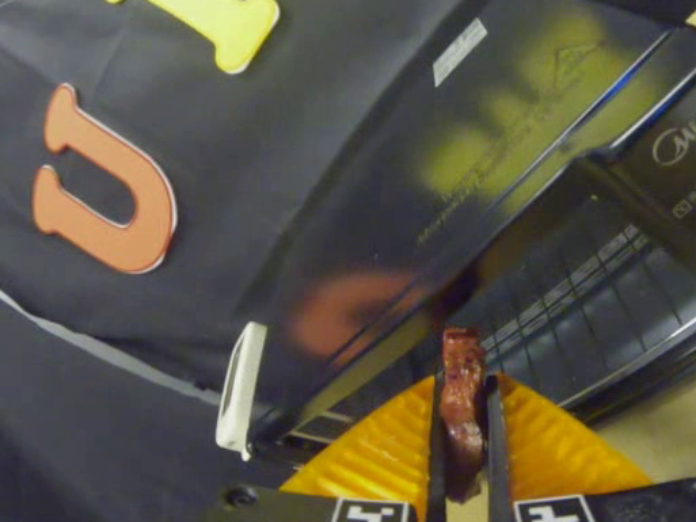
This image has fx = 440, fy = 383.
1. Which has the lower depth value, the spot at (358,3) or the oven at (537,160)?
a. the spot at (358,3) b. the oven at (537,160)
b. the oven at (537,160)
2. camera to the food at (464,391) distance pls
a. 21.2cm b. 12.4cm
b. 12.4cm
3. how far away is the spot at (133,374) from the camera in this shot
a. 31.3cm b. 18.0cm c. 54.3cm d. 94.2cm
d. 94.2cm
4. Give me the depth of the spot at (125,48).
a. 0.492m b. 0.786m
a. 0.492m
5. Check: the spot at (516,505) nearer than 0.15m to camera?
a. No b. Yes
b. Yes
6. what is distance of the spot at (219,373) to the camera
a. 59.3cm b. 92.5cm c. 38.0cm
b. 92.5cm
